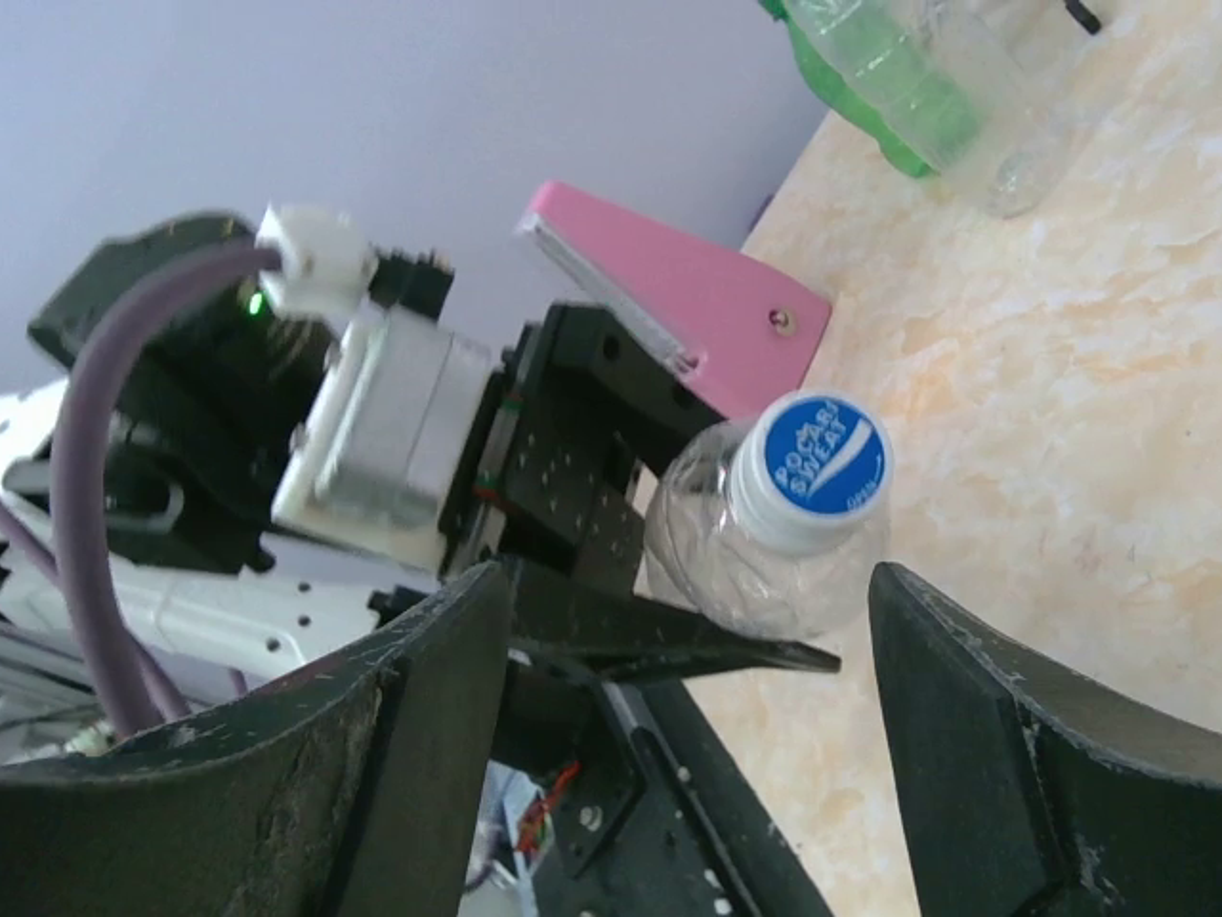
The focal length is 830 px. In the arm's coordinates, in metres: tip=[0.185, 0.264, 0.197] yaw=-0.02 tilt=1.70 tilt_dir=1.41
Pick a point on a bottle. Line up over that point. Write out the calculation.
Bottle: at (764, 520)
Spot straight below the gripper: (1200, 886)
Error right in the image ~ 0.007 m (measured parallel to the ground, though from here the point appears left of the landing spot)
Error up in the image ~ 0.020 m
Image right, in the arm's axes = (cos(yaw), sin(yaw)) = (cos(-0.02), sin(-0.02)) = (1.000, -0.020)
Image up, in the arm's axes = (-sin(yaw), cos(yaw)) = (0.020, 1.000)
Move = error right * image right + error up * image up = 0.007 * (1.000, -0.020) + 0.020 * (0.020, 1.000) = (0.007, 0.020) m
New position = tip + move = (0.185, 0.264) + (0.007, 0.020) = (0.192, 0.284) m
Length of the move = sqrt(0.007**2 + 0.020**2) = 0.021 m
Lined up to begin with (within 0.02 m)? 0.021 >= 0.02, so no
